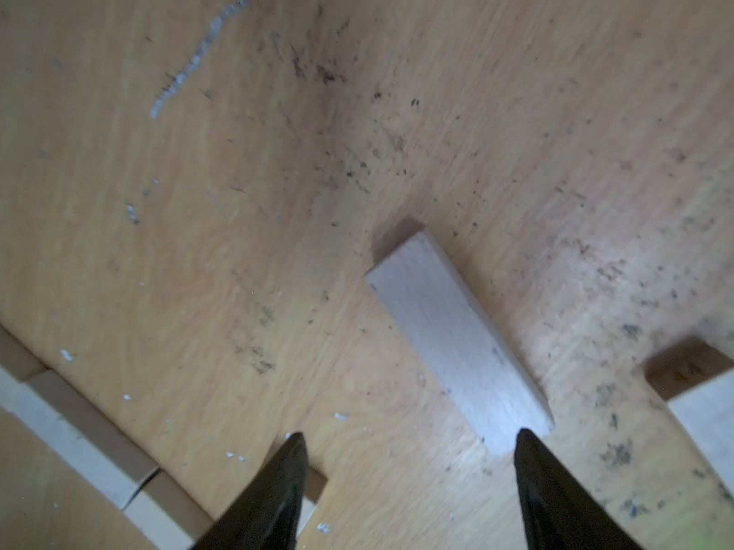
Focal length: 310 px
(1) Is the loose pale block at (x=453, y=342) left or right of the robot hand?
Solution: From what I can see, right.
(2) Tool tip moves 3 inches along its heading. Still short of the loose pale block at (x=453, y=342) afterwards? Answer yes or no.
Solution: No
